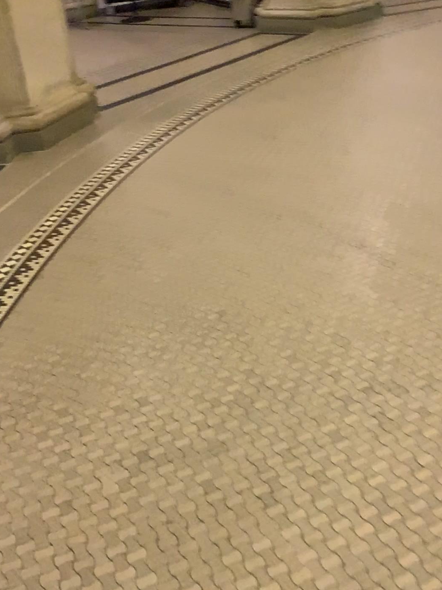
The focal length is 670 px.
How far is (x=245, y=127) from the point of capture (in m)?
4.51

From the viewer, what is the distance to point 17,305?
2686 millimetres

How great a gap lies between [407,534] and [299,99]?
3.97 meters

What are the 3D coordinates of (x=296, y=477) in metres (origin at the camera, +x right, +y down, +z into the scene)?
(0.20, 0.48, 1.74)

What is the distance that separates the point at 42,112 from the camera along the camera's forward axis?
4.62 meters

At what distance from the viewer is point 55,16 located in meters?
4.65

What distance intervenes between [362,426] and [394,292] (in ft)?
2.56

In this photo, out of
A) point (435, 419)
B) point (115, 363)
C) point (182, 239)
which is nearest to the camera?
point (435, 419)

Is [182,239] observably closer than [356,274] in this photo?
No

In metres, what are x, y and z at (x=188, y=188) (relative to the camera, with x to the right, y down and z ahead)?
(-0.18, -0.58, 3.67)

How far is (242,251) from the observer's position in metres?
2.95

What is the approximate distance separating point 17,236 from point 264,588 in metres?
2.33

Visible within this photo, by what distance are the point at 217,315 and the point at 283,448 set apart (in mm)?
759

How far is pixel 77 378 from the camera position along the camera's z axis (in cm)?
221

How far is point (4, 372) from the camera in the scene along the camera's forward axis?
2.28m

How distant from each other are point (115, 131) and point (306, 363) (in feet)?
9.98

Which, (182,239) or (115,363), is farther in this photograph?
(182,239)

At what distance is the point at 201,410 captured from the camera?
79.3 inches

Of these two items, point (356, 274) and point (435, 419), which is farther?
point (356, 274)

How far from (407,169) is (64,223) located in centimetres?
184

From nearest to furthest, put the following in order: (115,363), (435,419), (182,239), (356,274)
(435,419), (115,363), (356,274), (182,239)

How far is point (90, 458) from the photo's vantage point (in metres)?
1.87

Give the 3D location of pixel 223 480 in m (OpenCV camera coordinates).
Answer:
(0.01, 0.49, 1.75)
